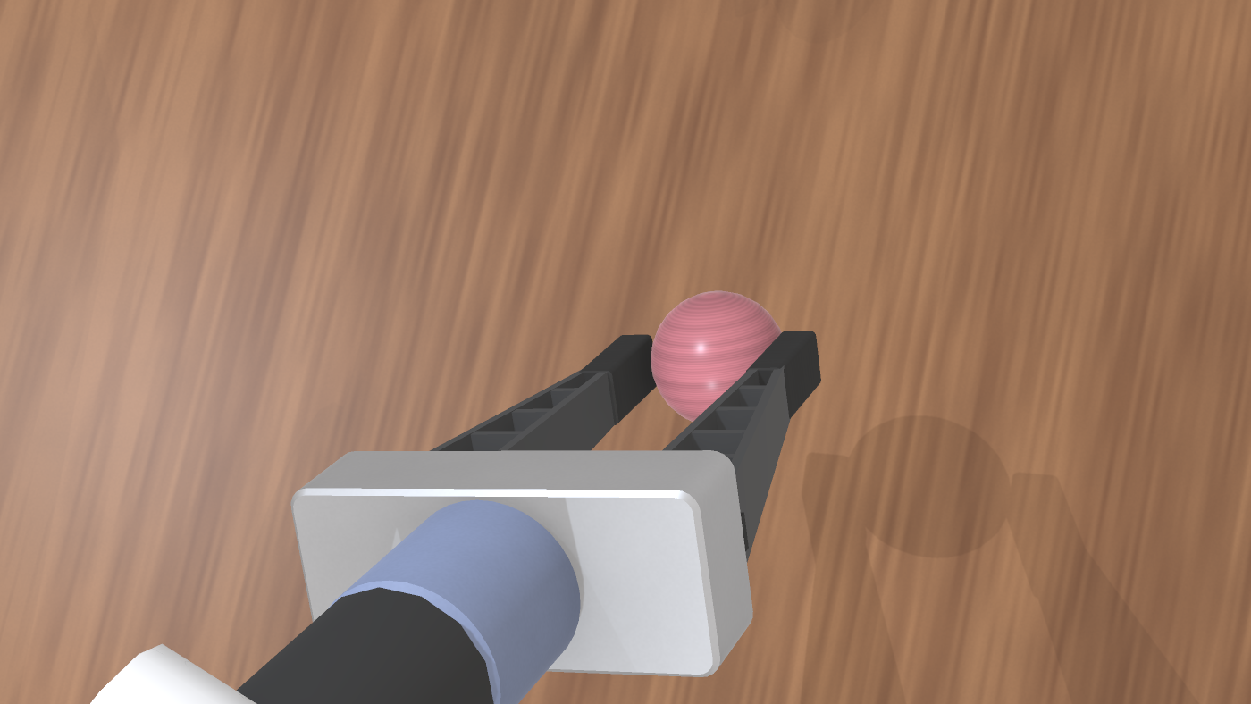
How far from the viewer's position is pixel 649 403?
72.6 centimetres

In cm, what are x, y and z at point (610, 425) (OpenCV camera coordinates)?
(-0.4, 2.0, 59.2)

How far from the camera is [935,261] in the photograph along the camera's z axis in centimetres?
73.4

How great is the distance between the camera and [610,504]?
0.463 m

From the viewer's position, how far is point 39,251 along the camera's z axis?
73.8cm

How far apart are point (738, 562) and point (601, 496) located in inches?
1.43

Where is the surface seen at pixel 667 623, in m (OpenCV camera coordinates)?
(0.009, 0.057, 0.468)

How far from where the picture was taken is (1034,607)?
2.340ft

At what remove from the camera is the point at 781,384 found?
1.865 ft

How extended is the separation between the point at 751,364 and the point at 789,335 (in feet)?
0.043

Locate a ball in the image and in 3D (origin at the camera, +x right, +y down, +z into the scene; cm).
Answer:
(708, 348), at (2.2, -0.1, 59.6)

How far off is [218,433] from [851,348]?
0.208 meters

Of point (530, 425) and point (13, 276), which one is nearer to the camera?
point (530, 425)

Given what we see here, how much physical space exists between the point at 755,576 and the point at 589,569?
0.252 meters

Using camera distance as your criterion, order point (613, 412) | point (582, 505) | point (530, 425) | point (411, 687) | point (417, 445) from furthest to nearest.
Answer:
1. point (417, 445)
2. point (613, 412)
3. point (530, 425)
4. point (582, 505)
5. point (411, 687)

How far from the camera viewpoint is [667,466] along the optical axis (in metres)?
0.473

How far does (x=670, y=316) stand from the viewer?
60.8cm

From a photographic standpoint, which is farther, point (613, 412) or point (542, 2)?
point (542, 2)
